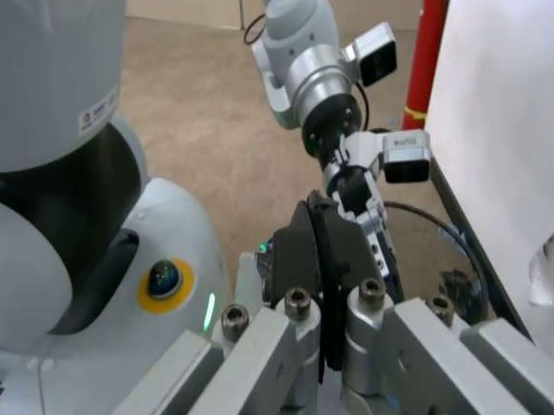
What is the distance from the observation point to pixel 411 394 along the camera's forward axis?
0.237 feet

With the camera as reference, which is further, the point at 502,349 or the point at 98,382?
the point at 98,382

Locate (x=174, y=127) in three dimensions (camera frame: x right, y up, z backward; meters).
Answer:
(-0.455, 0.266, -1.383)

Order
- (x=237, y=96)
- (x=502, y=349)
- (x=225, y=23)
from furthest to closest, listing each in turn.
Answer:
(x=225, y=23)
(x=237, y=96)
(x=502, y=349)

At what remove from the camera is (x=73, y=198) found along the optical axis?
1.198ft

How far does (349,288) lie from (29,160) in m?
0.336

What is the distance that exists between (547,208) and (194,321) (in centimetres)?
64.2

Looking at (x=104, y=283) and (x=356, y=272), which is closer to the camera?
(x=356, y=272)

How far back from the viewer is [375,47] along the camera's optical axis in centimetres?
32.7

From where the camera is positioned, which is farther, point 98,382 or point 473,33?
point 473,33

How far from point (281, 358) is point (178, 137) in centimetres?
133.9

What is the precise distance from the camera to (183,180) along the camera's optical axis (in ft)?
3.629

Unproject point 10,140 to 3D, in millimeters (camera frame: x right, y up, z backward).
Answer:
(-240, 46, -279)

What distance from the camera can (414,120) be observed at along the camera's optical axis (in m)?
1.148

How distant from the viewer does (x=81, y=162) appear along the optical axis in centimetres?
37.7

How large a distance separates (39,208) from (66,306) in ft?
0.317

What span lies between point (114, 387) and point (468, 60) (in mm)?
968

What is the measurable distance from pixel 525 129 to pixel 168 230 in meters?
0.717

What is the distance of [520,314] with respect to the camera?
621 mm

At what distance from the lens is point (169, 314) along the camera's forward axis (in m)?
0.438

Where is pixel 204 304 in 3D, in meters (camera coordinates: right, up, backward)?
(-0.112, -0.114, -0.483)

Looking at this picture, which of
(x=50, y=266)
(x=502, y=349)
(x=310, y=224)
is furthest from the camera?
(x=50, y=266)

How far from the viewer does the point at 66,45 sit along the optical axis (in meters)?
0.272
